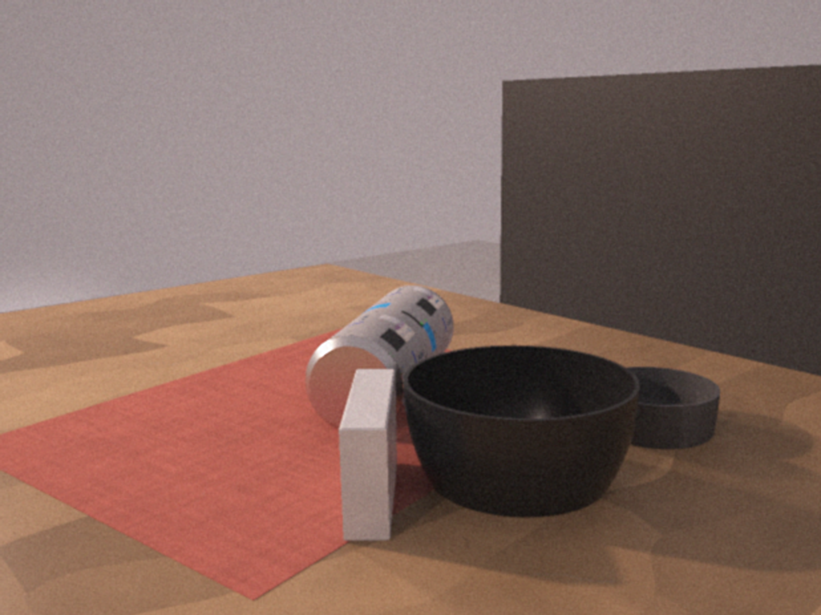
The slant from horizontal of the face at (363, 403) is 0°.
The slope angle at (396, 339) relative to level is 41°.
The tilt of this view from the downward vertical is 76°.
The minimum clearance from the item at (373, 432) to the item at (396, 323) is 1 in.
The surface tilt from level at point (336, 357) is 90°.
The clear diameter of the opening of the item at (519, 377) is 4 in.
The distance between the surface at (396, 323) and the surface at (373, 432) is 6 in.
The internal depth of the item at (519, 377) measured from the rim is 2 in.
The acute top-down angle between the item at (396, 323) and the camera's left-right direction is 75°.
